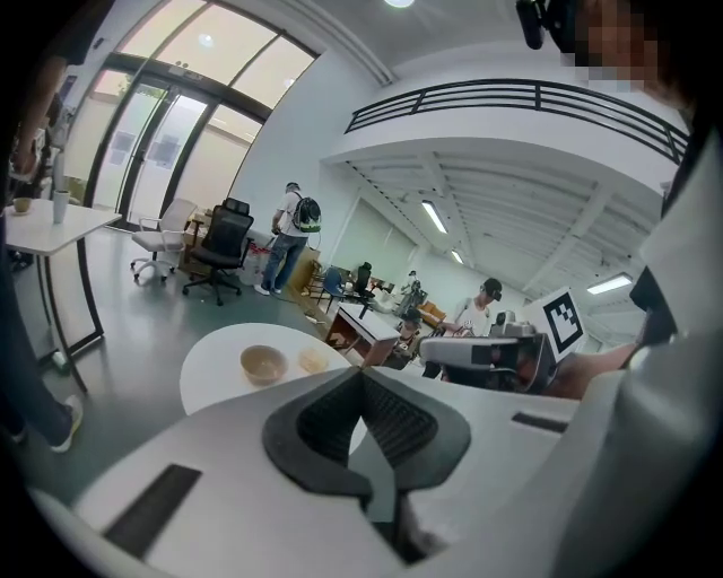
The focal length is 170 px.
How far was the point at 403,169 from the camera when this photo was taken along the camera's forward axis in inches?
98.59

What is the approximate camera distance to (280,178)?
245.5cm

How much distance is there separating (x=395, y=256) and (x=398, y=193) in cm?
239.9

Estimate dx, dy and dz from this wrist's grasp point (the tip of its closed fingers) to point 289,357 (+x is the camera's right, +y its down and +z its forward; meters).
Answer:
(-0.226, 0.173, 0.377)

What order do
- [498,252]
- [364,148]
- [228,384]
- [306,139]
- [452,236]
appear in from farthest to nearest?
[452,236] → [498,252] → [306,139] → [364,148] → [228,384]

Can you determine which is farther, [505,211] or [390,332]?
[505,211]

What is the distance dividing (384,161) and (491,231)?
2.494m

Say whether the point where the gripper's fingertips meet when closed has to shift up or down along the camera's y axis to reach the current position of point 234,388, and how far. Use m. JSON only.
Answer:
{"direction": "down", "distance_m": 0.178}

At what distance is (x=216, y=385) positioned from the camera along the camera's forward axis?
271mm

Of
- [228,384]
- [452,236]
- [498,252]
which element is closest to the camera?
[228,384]

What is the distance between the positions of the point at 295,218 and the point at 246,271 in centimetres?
100.5

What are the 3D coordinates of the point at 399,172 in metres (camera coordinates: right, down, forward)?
(0.704, -2.008, 2.642)

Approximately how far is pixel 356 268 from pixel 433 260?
10.064 ft

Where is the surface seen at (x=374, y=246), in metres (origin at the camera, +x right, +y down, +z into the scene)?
(0.425, -1.108, 4.766)

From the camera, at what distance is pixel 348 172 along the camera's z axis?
3193mm

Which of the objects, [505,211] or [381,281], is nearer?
[505,211]

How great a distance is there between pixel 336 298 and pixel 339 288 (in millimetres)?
450

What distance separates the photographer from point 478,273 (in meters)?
4.981

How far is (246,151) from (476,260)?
6.669 m

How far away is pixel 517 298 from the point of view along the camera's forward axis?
4189 mm

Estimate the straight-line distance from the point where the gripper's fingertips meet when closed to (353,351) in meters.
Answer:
1.801

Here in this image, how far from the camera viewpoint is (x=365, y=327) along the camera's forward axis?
58.48 inches

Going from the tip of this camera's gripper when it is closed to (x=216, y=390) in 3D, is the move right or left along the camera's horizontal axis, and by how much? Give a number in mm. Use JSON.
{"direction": "left", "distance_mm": 312}

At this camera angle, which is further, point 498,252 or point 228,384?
point 498,252

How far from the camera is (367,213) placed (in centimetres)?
409.1

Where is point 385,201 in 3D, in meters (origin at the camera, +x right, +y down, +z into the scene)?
(0.695, -2.231, 4.212)

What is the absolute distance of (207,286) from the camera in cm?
156.5
